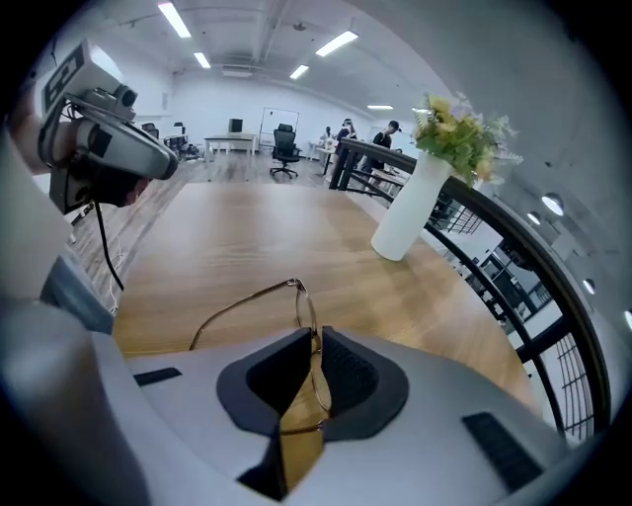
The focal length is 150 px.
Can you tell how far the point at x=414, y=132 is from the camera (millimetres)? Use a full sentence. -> From the lens, the point at x=414, y=132 is about 207 millimetres away.
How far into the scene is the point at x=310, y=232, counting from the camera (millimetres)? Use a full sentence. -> The range from the camera to the point at x=310, y=232 is 333 millimetres.
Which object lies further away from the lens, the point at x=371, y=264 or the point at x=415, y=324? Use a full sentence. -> Of the point at x=371, y=264 and the point at x=415, y=324, the one farther from the camera is the point at x=371, y=264.
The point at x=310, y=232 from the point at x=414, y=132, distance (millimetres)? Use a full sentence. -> The 3D distance between the point at x=310, y=232 and the point at x=414, y=132 comes to 299 millimetres.
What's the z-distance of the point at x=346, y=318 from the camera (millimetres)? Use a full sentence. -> Along the camera's viewing axis, the point at x=346, y=318 is 197 millimetres out.
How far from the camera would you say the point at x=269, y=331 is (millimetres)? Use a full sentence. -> Measured from the camera, the point at x=269, y=331 is 161 millimetres away.
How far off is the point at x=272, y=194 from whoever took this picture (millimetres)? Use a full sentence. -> Along the camera's viewing axis, the point at x=272, y=194 is 445 millimetres out.
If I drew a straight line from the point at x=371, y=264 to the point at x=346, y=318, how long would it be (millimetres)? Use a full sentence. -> A string stretched from the point at x=371, y=264 to the point at x=346, y=318 would measure 145 millimetres.
